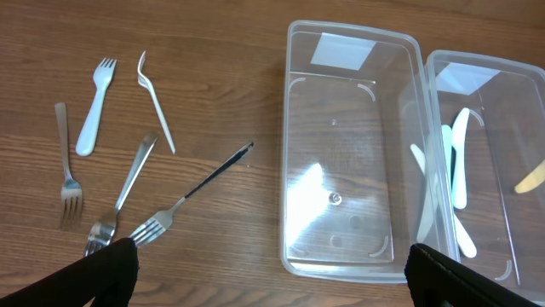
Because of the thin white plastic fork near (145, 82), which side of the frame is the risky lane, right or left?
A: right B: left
B
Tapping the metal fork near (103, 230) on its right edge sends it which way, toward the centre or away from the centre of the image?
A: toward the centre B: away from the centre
B
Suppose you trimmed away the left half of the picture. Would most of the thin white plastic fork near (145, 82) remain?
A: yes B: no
B
